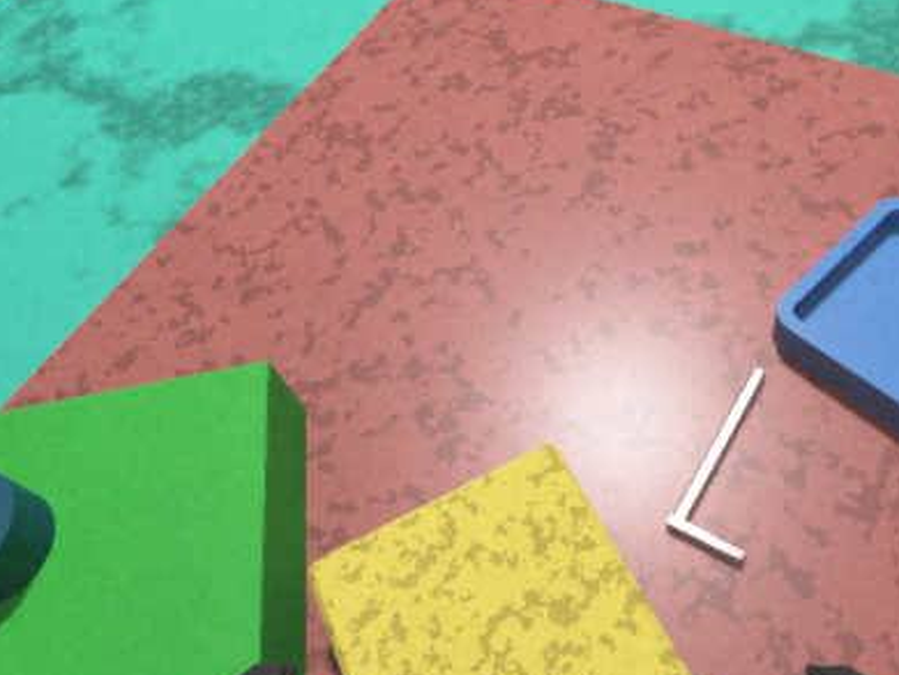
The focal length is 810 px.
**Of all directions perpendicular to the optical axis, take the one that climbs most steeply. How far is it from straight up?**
55 degrees

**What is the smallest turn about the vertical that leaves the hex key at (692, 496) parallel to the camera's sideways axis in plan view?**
56 degrees

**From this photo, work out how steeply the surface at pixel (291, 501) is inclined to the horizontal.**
90 degrees

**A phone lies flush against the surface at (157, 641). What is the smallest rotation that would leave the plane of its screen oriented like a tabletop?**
0 degrees

